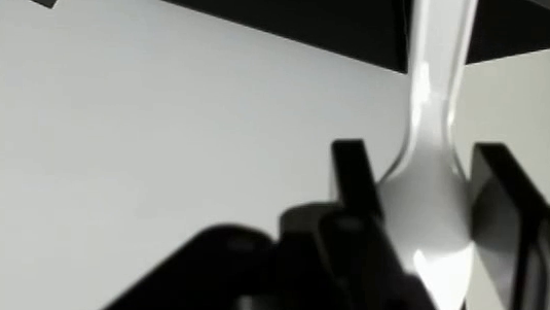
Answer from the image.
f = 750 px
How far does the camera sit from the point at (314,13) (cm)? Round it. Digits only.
94

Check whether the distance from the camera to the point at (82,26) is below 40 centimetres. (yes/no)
no

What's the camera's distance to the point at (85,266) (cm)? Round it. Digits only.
76

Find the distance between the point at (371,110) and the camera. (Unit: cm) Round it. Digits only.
103

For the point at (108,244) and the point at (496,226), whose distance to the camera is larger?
point at (108,244)

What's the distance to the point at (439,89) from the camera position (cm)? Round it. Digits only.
16

